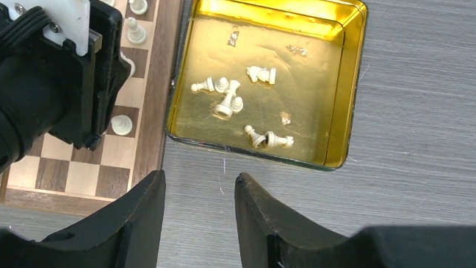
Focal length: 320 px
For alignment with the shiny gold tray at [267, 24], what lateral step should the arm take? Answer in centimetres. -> 7.4 centimetres right.
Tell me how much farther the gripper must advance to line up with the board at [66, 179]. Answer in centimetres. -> 8.9 centimetres.
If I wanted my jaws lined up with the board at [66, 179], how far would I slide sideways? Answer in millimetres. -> 131 millimetres left.
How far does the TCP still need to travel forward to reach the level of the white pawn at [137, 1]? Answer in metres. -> 0.222 metres.
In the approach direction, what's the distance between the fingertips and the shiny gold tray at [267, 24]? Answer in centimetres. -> 24.4 centimetres.
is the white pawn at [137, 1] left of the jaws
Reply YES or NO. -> YES.
